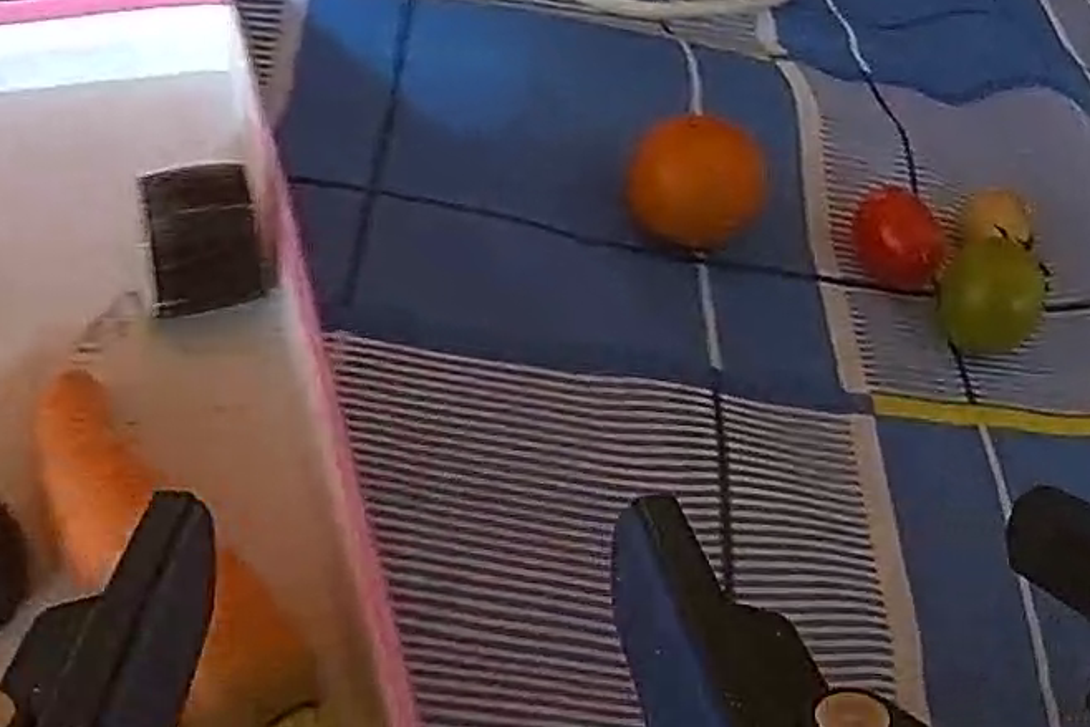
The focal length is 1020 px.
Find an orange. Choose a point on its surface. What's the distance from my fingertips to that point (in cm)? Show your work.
Where the fingertips would meet: at (404, 510), depth ≈ 13.1 cm
Orange: at (694, 179), depth ≈ 26.4 cm
Forward = object depth − fingertip depth = 26.4 − 13.1 = 13.3 cm
Right of the fingertips ≈ 7.7 cm
Down from the fingertips ≈ -5.2 cm
Total distance = √(forward² + right² + down²) = √(13.3² + 7.7² + (-5.2)²) = 16.2 cm
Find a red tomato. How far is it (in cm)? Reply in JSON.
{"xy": [898, 237], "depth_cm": 26.6}
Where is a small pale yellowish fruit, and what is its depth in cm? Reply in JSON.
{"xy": [999, 217], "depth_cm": 27.3}
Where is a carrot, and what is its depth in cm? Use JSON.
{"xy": [242, 646], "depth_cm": 15.5}
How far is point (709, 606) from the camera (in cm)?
9.0
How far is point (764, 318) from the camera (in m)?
0.26
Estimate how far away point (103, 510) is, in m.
0.18
